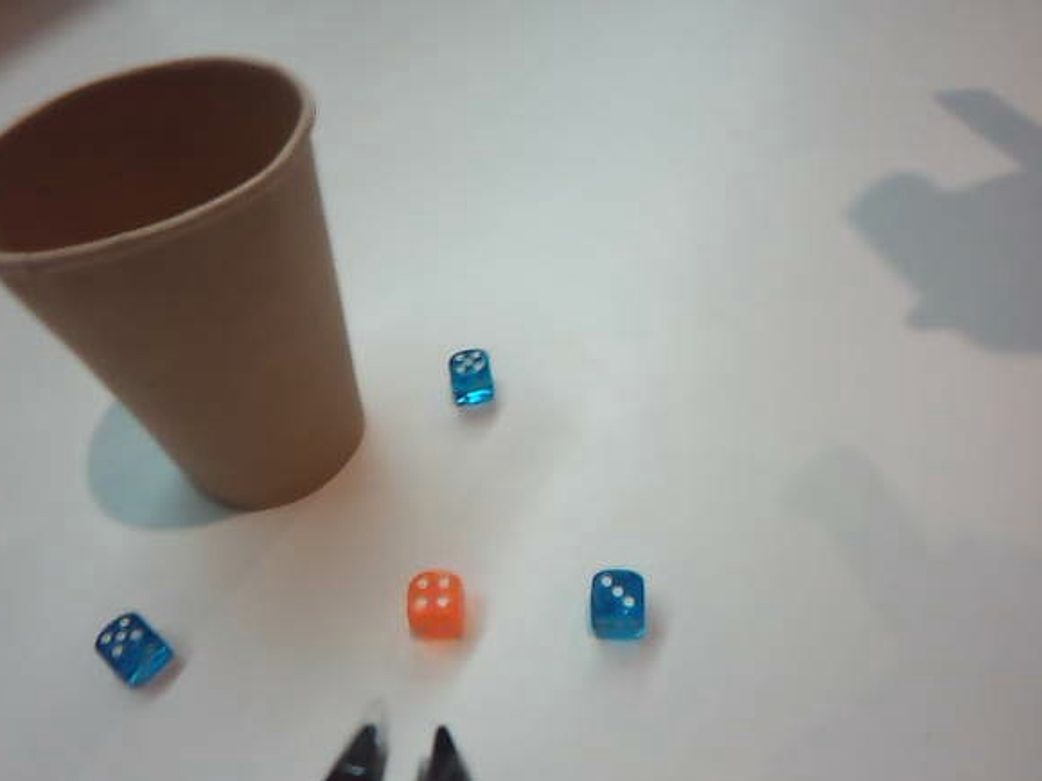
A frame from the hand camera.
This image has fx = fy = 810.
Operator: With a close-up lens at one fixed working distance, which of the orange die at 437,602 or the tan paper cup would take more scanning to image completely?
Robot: the tan paper cup
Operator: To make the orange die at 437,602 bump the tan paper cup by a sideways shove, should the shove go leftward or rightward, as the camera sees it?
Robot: leftward
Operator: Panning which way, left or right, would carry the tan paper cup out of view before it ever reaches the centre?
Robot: right
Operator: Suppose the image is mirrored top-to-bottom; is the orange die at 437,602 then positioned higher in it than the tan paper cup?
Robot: yes
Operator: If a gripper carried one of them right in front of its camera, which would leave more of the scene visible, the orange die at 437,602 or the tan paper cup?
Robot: the orange die
